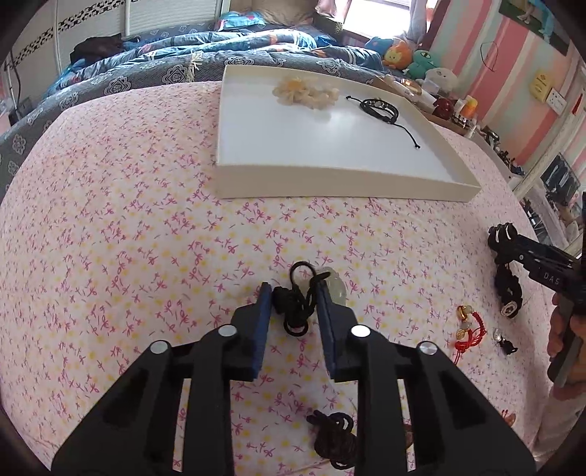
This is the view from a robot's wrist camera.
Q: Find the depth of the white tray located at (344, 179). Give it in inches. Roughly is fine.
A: 7 inches
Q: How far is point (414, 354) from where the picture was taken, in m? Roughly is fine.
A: 0.06 metres
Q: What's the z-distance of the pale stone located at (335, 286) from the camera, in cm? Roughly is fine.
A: 14 centimetres
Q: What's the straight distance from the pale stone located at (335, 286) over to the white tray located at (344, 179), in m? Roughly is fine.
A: 0.08 metres
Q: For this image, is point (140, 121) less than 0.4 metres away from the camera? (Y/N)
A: Y
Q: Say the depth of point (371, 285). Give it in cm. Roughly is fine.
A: 15 centimetres
